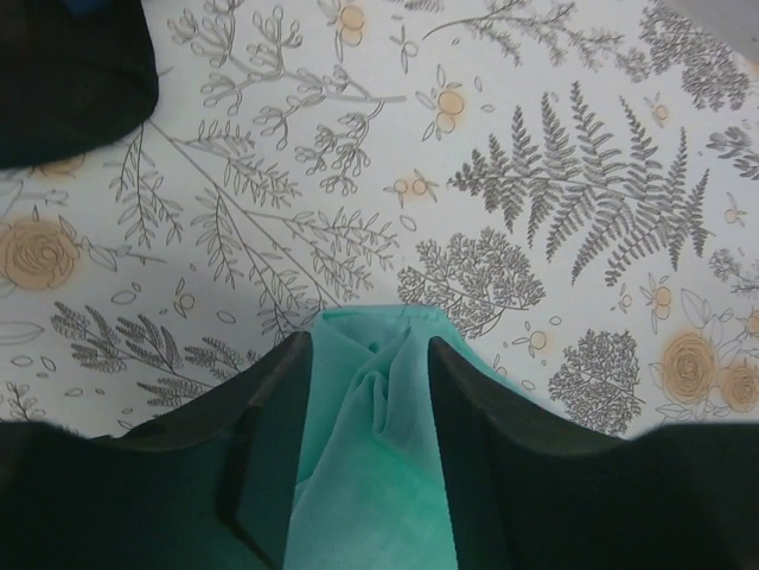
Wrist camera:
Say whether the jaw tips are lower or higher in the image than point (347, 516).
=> higher
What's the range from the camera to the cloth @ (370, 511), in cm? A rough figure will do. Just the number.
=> 16
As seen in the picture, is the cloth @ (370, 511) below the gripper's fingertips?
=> yes
